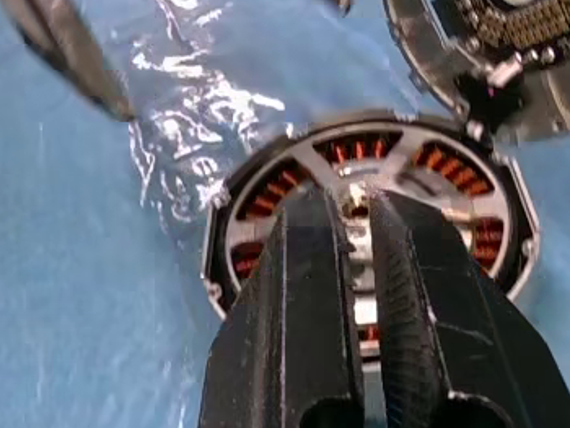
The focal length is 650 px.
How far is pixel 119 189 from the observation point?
262 mm

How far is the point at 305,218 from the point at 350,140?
102 mm

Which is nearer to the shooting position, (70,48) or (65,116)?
(70,48)

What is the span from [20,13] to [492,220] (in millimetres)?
136

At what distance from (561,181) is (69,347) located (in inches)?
6.79

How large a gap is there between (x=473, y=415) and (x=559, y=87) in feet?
0.395

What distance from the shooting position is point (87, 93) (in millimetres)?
163

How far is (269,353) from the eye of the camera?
69 mm

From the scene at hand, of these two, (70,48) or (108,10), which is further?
(108,10)

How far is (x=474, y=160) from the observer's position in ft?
0.590

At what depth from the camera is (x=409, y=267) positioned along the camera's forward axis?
0.259ft

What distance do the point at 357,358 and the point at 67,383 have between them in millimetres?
163

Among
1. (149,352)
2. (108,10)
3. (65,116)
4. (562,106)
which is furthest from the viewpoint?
(108,10)

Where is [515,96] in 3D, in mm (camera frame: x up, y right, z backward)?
(31, 62, -171)

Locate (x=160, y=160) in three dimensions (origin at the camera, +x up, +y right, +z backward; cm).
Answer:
(2.3, -5.2, -26.8)

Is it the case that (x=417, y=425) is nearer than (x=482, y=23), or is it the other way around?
(x=417, y=425)

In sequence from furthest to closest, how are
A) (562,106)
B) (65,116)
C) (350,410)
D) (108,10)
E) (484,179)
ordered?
(108,10)
(65,116)
(484,179)
(562,106)
(350,410)

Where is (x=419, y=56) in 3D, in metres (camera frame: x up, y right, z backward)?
(0.047, 0.040, -0.190)

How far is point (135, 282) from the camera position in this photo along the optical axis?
0.228 metres

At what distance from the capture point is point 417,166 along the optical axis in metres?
0.186

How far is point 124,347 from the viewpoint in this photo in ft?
0.694

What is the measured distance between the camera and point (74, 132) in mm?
295

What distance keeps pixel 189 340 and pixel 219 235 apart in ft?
0.163
